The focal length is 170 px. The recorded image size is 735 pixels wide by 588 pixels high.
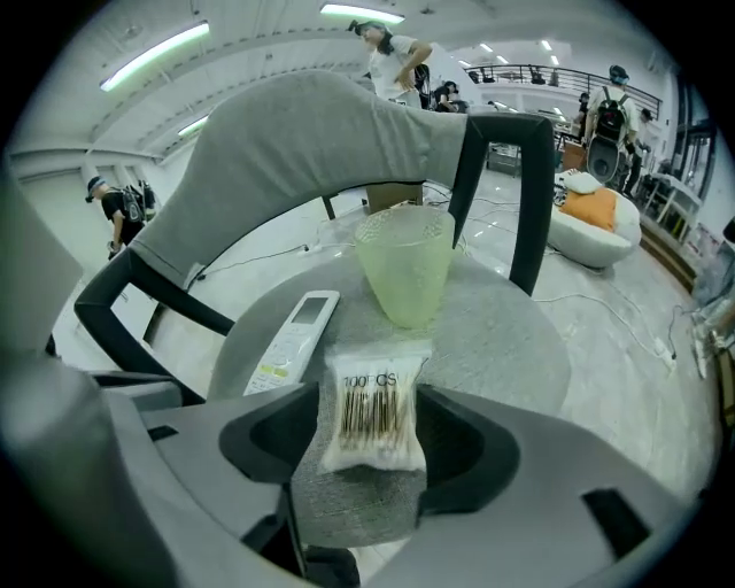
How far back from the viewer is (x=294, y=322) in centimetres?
19.1

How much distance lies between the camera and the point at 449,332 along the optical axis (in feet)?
0.52

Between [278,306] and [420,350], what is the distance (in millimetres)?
211

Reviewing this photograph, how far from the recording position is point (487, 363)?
0.13 m

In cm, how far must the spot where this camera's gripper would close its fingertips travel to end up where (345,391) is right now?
4.0

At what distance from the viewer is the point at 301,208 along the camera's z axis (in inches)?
87.65

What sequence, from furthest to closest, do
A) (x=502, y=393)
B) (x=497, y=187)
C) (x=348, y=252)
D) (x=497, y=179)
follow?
1. (x=497, y=179)
2. (x=497, y=187)
3. (x=348, y=252)
4. (x=502, y=393)

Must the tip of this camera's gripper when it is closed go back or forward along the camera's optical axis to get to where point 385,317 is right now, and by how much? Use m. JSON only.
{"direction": "forward", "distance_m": 0.082}

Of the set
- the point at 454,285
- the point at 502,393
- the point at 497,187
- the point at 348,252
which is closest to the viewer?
the point at 502,393

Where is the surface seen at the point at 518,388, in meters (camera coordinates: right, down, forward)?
(0.124, 0.070, 0.106)

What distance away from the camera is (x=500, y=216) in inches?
44.68

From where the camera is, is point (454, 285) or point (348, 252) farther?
point (348, 252)

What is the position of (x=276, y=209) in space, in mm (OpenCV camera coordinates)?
(-173, -178, 291)

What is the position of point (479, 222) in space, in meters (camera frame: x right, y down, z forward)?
(0.857, -0.605, 1.115)

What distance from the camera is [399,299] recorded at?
0.14 meters

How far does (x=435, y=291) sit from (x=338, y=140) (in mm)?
314

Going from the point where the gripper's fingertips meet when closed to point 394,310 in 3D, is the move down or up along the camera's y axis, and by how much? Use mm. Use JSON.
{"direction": "up", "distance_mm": 45}

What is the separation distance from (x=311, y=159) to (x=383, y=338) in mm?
333

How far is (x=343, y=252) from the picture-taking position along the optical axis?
3.797 ft

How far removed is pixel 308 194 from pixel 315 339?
0.942 ft

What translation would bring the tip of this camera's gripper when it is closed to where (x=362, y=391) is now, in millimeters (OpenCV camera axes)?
(4, 20, 28)

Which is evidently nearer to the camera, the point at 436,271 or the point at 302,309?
the point at 436,271

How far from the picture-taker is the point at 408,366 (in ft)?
0.47

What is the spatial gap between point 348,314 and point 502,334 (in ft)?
0.54

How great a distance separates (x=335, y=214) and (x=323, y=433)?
1885mm

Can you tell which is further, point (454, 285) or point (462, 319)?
point (454, 285)

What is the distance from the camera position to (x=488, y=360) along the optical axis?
5.11 inches
